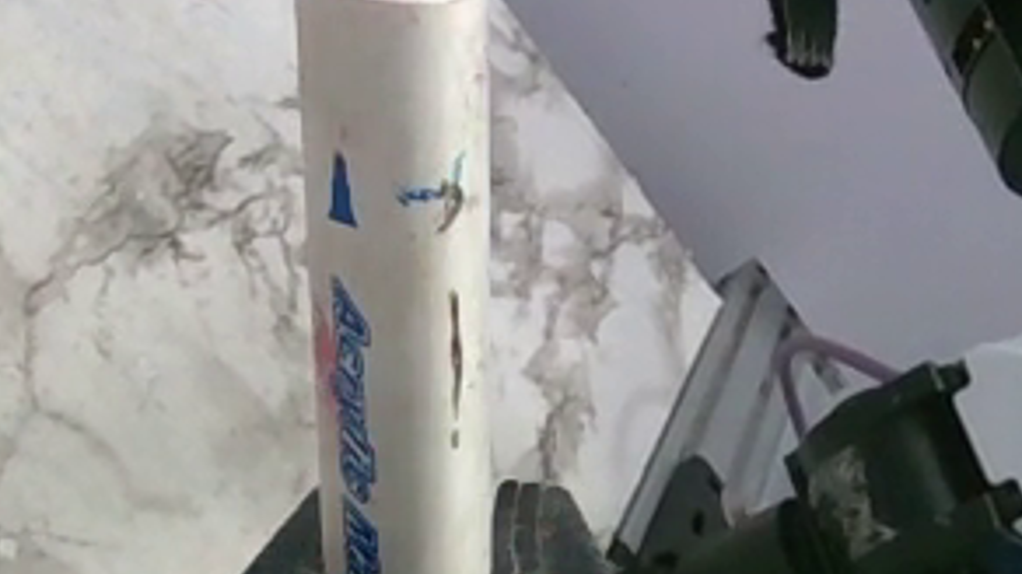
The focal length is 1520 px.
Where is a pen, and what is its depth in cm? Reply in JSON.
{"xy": [393, 243], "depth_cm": 9.7}
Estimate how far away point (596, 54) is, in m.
0.822
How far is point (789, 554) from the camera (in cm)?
54.4
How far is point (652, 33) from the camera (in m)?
0.811
